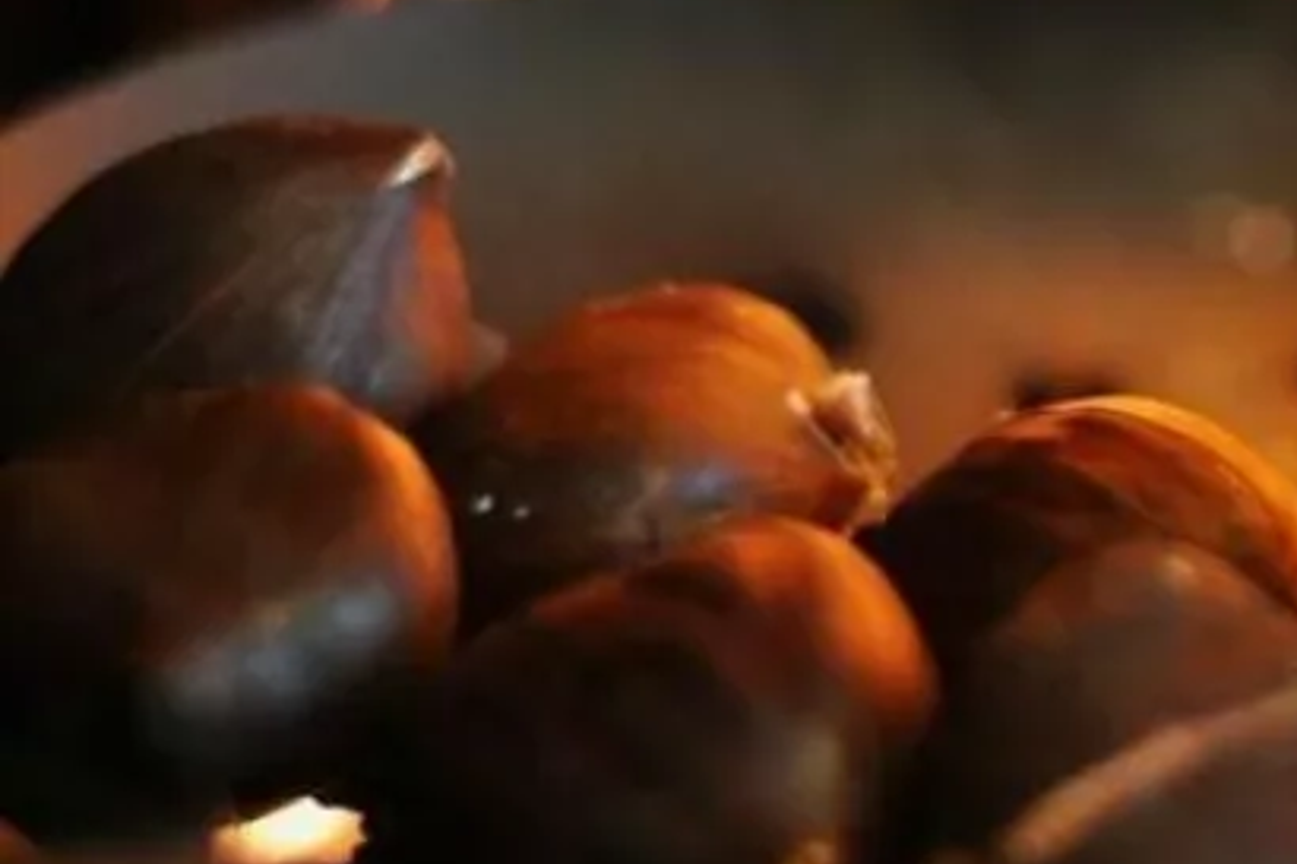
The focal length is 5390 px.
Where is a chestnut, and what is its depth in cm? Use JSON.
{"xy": [672, 745], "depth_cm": 28.5}
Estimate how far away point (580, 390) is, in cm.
32.1
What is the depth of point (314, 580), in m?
0.30
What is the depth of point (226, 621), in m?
0.29
